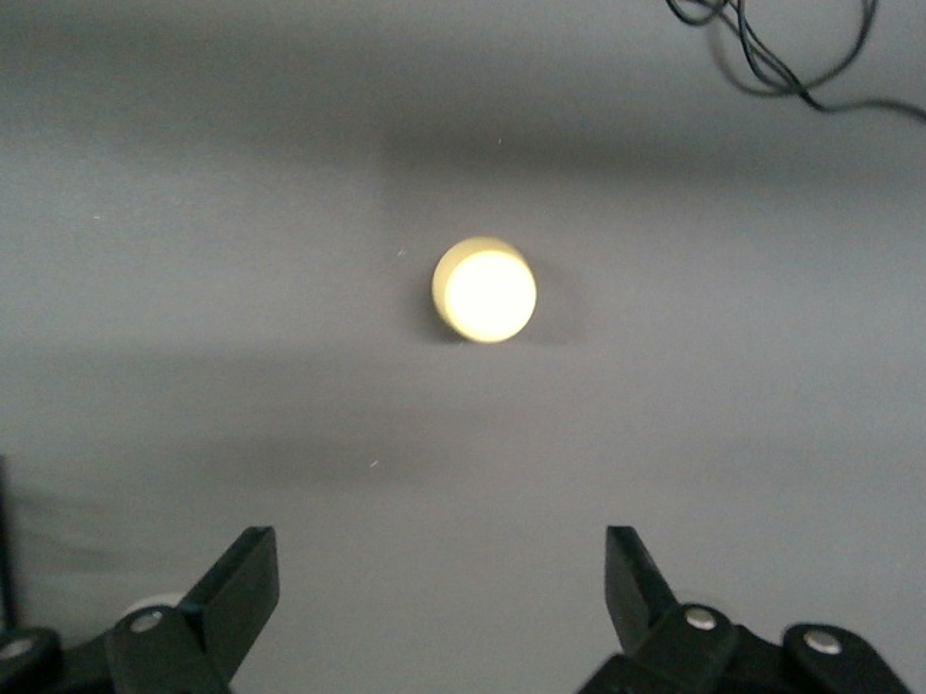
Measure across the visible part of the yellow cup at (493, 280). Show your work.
Actual size ~ 6.3 cm
Edge pixels: (449, 325), (520, 255)
Size in pixels = sqrt((520 - 449)**2 + (325 - 255)**2) = 100 px
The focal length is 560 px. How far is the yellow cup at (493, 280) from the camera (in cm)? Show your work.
Distance from the camera = focal length * actual size / size in pixels = 560 * 6.3 / 100 = 35.3 cm
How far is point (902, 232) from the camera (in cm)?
44.3
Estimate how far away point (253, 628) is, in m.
0.137
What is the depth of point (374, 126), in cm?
41.0
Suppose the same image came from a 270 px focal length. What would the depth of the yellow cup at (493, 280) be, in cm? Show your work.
Distance from the camera = focal length * actual size / size in pixels = 270 * 6.3 / 100 = 17.0 cm
